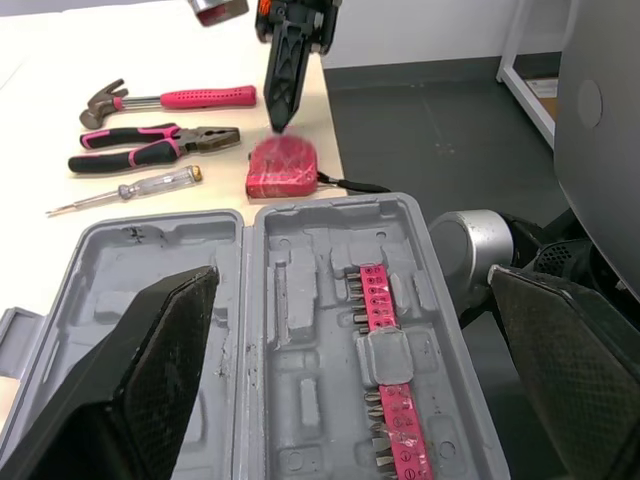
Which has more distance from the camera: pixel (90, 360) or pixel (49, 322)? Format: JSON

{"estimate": "pixel (49, 322)"}

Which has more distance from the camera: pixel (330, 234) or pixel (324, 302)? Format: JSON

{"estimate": "pixel (330, 234)"}

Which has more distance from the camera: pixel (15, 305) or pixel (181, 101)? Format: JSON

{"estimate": "pixel (181, 101)"}

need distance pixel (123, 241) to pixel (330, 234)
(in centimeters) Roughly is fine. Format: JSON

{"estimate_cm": 16}

